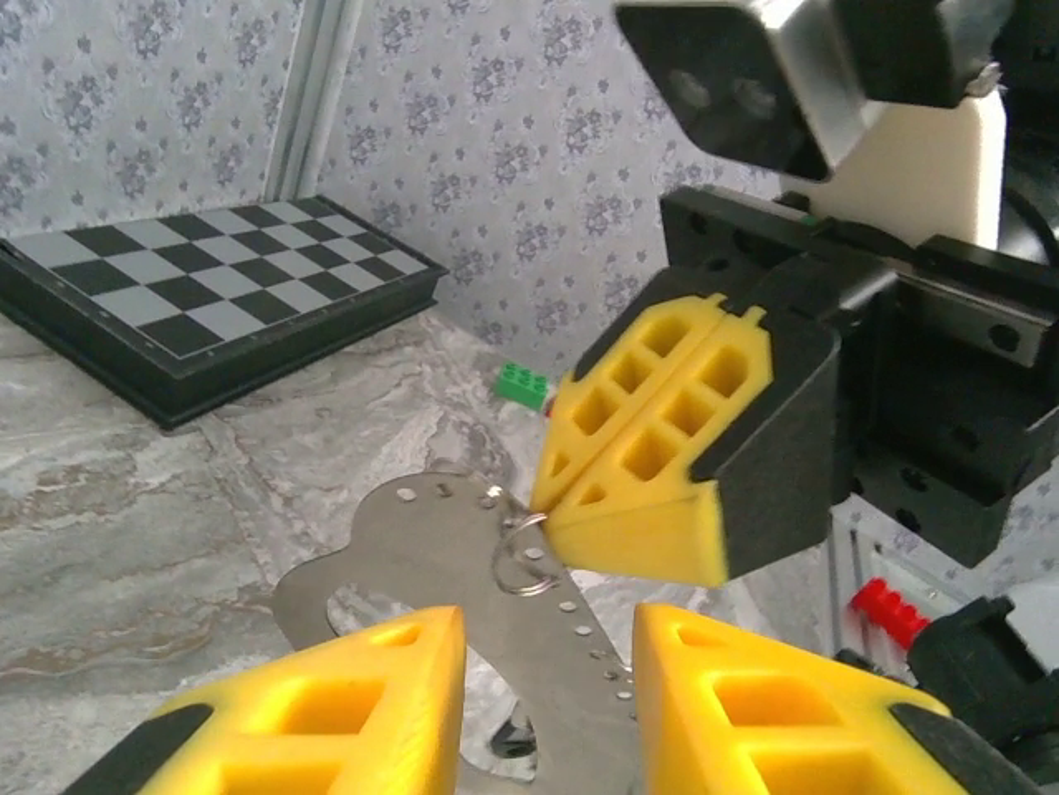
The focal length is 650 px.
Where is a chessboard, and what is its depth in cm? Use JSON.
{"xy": [189, 310], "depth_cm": 46.6}
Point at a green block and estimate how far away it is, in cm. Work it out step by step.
Position in the image: (520, 385)
Endpoints: (498, 375), (545, 396)
Span in pixels = sqrt((545 - 498)^2 + (396 - 375)^2) = 51 px
Physical span: about 5.0 cm
Depth = focal length * physical span / span in pixels = 650 * 5.0 / 51 = 63.7 cm
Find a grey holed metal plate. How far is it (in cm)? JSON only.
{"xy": [427, 529], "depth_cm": 14.5}
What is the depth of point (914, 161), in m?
0.13
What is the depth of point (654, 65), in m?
0.13
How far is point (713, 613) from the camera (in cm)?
50.8
